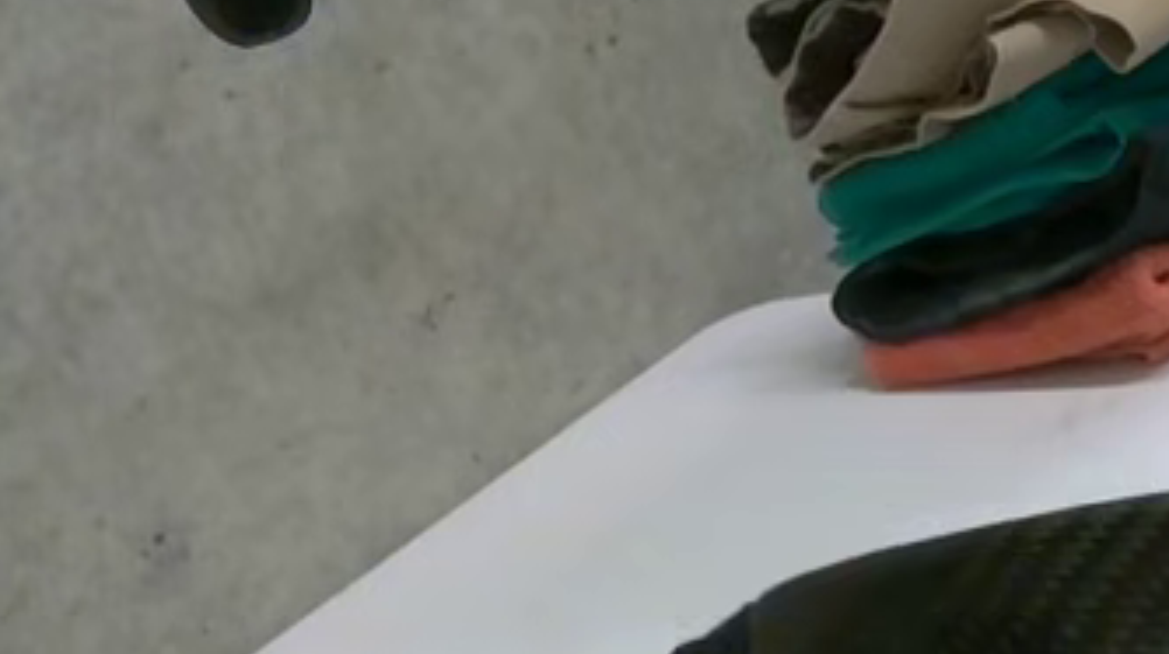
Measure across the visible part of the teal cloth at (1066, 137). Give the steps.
True size ≈ 4.4 cm
Opposite edges: (1040, 84), (1086, 178)
Size in pixels = √((1086 − 1040)² + (178 − 84)²) = 105 px
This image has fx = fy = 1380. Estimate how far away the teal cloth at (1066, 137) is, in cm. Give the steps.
Distance from the camera = focal length × true size / size in pixels = 1380 × 4.4 / 105 = 57.8 cm
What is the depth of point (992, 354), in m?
0.64
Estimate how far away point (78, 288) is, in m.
0.66
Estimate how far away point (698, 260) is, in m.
0.99
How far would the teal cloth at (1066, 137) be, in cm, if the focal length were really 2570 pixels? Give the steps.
Distance from the camera = focal length × true size / size in pixels = 2570 × 4.4 / 105 = 107.7 cm
